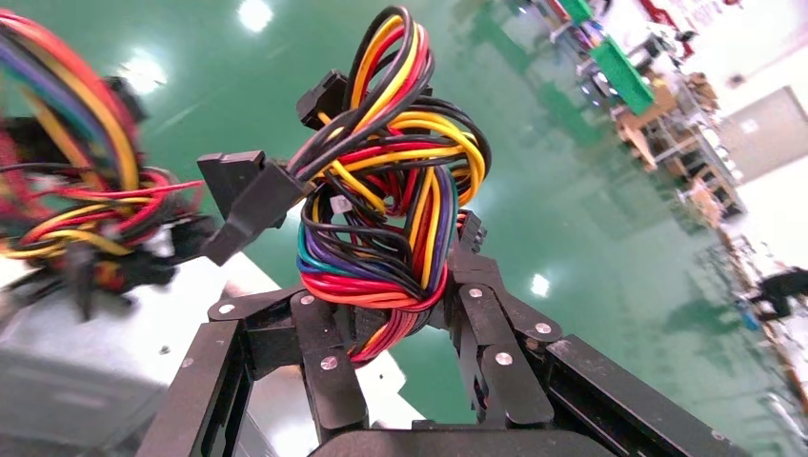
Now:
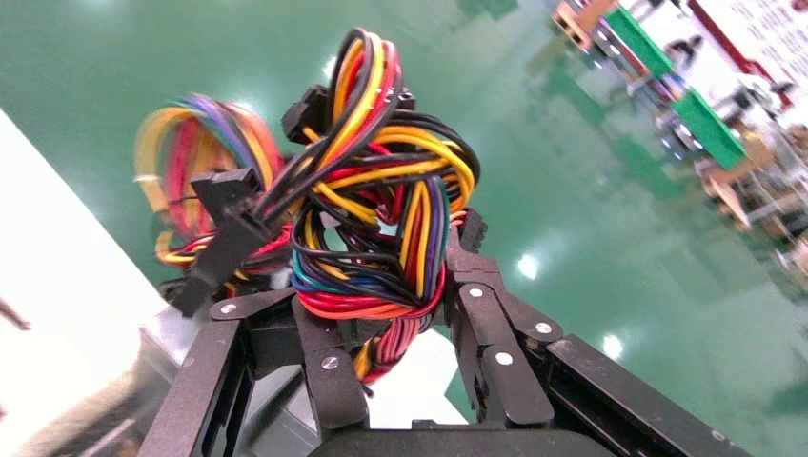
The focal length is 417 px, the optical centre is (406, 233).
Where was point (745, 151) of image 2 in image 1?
[653, 97]
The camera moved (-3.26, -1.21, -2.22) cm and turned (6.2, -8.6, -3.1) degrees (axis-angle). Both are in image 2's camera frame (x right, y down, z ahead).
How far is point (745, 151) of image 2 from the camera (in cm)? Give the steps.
Match in image 1: (653, 97)
Lens distortion: small
Without the rotation = (653, 97) rotated by (-6.2, 8.6, 3.1) degrees = (744, 150)
Disparity in x = 744 − 745 = -1 px, too small to triangulate
Depth ≈ 402.2 cm
